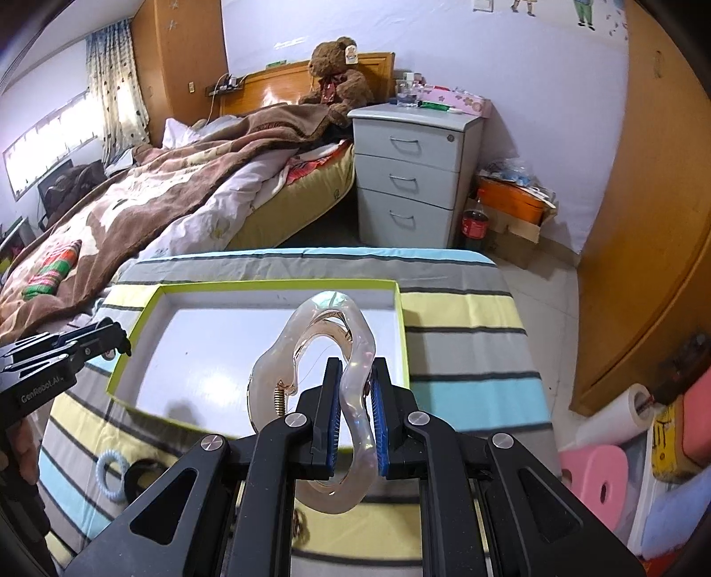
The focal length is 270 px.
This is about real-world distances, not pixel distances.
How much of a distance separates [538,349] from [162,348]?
998mm

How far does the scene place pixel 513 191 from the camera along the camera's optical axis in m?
0.87

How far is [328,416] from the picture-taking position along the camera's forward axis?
0.260 feet

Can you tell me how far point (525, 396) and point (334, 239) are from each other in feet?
3.56

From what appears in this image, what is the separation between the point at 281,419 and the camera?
0.08 meters

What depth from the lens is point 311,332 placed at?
0.12 meters

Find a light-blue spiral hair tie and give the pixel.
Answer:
(109, 471)

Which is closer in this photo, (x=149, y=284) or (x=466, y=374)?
(x=466, y=374)

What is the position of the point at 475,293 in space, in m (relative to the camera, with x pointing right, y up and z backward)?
(0.135, 0.005, -0.282)

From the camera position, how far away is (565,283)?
38.04 inches

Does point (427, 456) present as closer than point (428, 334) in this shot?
Yes

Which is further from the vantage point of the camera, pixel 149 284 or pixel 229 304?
pixel 149 284

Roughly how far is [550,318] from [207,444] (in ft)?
3.66

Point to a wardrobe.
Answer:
(658, 200)

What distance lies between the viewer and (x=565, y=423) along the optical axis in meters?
0.58

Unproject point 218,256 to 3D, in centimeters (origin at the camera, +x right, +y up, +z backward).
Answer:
(-19.1, 6.0, -35.3)

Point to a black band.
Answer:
[138, 482]

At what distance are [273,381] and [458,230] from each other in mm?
1046

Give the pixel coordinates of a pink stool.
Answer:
(596,484)

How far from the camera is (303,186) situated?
0.83m

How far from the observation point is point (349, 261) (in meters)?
0.33
